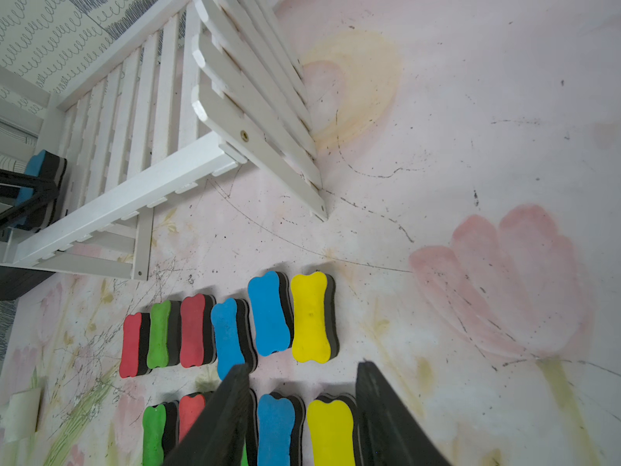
Measure the point at [200, 356] to the point at [550, 397], straight line.
[1] 44.9 centimetres
[2] 29.0 centimetres

2

the depth at the point at [550, 397]?
[1] 37.0 centimetres
[2] 79.0 centimetres
[3] 17.3 centimetres
[4] 8.1 centimetres

3

What distance separates the point at [495, 141] from the camera?
[1] 12.1 centimetres
[2] 22.1 centimetres
[3] 6.6 centimetres

2

Which lies at a shorter distance from the camera: the point at [431, 91] or the point at [358, 402]?
[1] the point at [358, 402]
[2] the point at [431, 91]

1

I'd like the distance from the camera to the point at [200, 356].
[1] 27.7 centimetres
[2] 16.6 centimetres

1

please estimate depth for the point at [183, 429]
[1] 26.5 centimetres
[2] 57.4 centimetres

1

